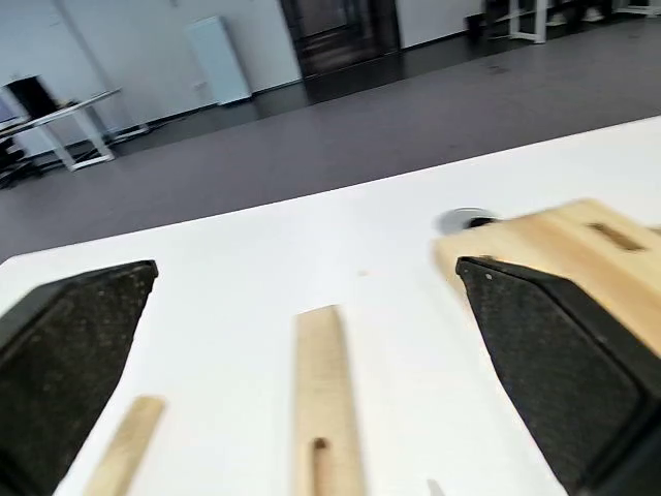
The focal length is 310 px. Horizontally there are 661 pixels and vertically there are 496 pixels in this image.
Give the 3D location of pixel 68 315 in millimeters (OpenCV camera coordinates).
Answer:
(-51, 12, 63)

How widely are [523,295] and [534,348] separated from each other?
0.037ft

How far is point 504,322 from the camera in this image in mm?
75

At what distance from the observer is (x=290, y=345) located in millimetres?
262

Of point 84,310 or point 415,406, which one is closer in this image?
point 84,310

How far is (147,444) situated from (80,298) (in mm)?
213

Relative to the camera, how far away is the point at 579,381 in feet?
0.181

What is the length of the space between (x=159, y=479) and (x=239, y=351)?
9.8 cm

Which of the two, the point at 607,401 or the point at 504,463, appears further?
the point at 504,463

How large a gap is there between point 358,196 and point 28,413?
0.405 m

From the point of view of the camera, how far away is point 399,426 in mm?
193

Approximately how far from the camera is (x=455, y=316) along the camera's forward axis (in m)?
0.246

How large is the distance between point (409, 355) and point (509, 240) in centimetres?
15.9

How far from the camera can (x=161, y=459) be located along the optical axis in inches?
8.36

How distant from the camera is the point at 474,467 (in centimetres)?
17.0

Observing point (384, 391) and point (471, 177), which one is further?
point (471, 177)

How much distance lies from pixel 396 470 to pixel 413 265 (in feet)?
0.579

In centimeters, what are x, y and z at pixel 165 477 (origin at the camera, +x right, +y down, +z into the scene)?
(-10.1, 14.3, 20.2)

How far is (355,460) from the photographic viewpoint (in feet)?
0.595

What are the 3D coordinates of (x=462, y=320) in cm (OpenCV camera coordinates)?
(10.8, 4.9, 24.2)

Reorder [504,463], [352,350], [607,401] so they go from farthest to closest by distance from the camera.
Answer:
[352,350]
[504,463]
[607,401]

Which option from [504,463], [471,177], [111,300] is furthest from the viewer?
[471,177]

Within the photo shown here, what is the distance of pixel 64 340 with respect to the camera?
62 millimetres
